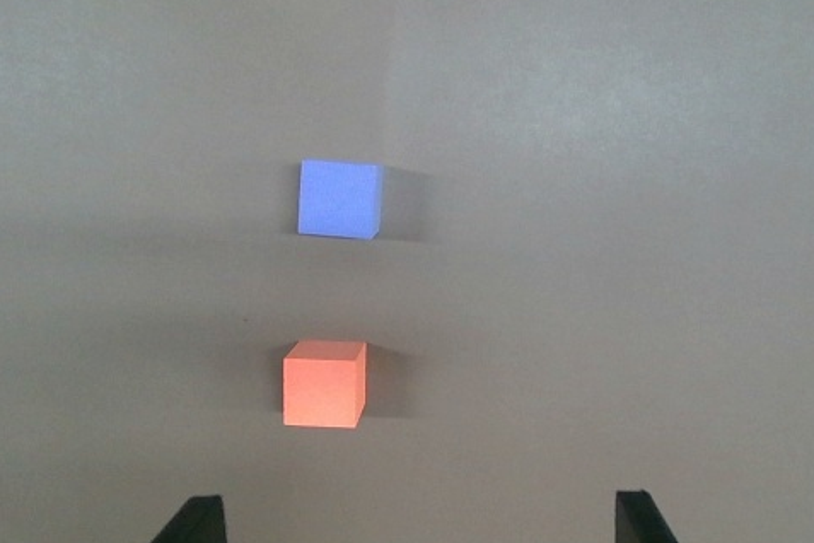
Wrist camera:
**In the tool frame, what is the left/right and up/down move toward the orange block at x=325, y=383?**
To line the gripper up with the orange block at x=325, y=383 in its own frame, it should move 10.4 centimetres left and 8.7 centimetres down.

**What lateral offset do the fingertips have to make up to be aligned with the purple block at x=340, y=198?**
Roughly 8.5 centimetres left for the purple block at x=340, y=198.

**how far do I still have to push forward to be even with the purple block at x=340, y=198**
37.5 centimetres along the approach axis.

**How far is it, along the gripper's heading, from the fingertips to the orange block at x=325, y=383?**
About 39.0 centimetres.

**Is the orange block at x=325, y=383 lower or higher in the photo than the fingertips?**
In the photo, the orange block at x=325, y=383 appears higher than the fingertips.

